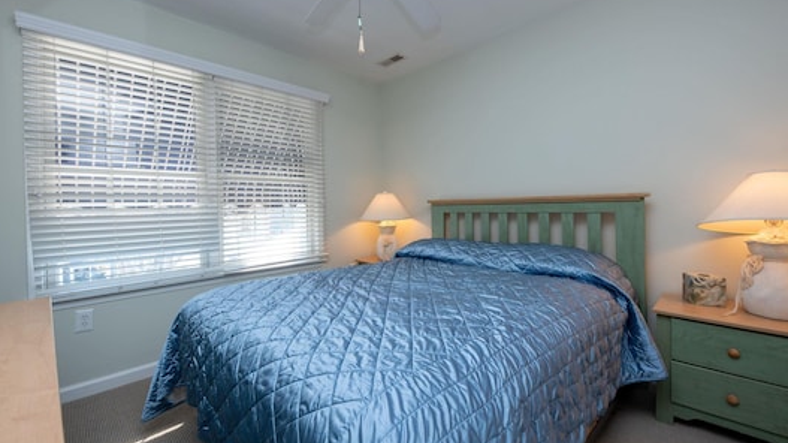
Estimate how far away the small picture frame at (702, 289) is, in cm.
172.2
